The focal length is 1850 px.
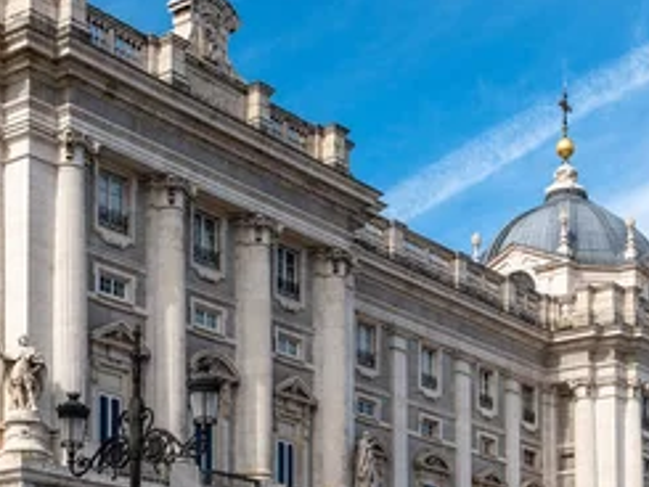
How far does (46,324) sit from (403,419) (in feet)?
75.2

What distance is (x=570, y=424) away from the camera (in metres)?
74.8

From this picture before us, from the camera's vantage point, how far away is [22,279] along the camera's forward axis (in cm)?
4420

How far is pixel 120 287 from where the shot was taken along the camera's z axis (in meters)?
47.6

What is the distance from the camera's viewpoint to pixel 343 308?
55.5 meters

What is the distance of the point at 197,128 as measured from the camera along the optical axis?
49.7 metres

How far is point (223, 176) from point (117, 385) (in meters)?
7.30

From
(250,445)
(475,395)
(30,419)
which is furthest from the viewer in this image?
(475,395)

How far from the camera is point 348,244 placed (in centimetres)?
5617

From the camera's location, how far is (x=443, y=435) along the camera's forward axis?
67.6 m

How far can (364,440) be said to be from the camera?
5542cm

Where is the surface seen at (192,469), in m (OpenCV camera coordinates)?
(-3.44, 5.88, 47.73)

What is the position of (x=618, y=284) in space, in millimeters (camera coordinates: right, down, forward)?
(12114, 1695, 76132)

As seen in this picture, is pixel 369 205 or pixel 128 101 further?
pixel 369 205

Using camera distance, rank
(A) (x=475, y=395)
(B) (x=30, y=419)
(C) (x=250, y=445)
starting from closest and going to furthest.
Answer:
(B) (x=30, y=419) → (C) (x=250, y=445) → (A) (x=475, y=395)

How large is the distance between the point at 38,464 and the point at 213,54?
15502 mm

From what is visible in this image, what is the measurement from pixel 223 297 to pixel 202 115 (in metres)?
5.17

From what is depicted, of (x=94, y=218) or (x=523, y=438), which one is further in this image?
(x=523, y=438)

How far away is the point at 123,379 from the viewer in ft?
155

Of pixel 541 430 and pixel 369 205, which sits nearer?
pixel 369 205

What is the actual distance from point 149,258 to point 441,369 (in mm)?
22086

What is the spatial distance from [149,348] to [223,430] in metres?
3.90

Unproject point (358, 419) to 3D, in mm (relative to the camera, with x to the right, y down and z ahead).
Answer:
(1176, 6010, 62828)
